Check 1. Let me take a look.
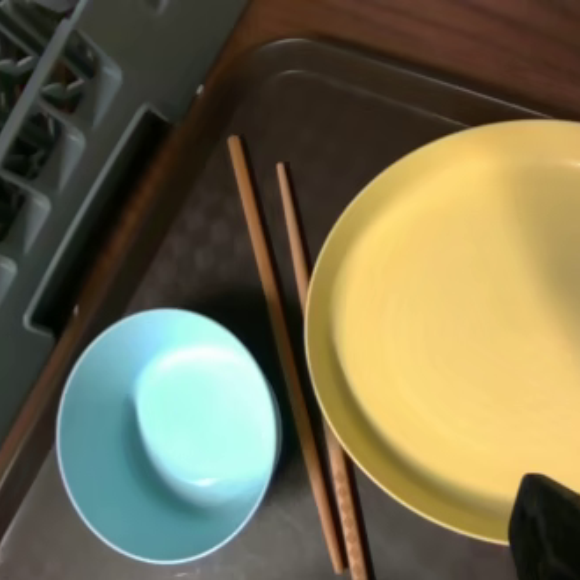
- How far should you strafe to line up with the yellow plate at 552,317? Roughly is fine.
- right by 15 cm
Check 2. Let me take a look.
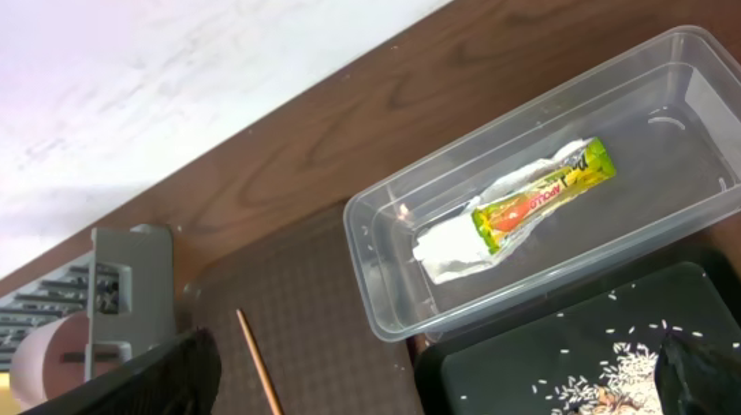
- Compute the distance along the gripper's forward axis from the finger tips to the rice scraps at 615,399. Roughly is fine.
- around 19 cm
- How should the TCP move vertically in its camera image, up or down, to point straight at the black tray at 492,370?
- down
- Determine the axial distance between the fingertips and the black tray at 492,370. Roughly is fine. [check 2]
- around 24 cm
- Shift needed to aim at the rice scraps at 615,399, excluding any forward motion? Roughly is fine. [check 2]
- right by 15 cm and down by 22 cm
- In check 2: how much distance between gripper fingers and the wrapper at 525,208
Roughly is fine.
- around 33 cm
